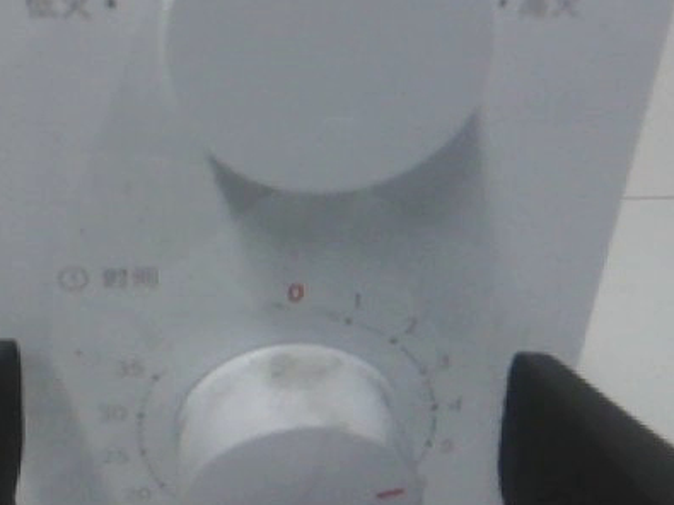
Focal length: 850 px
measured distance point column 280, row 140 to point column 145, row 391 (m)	0.06
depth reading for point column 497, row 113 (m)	0.12
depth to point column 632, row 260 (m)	0.39
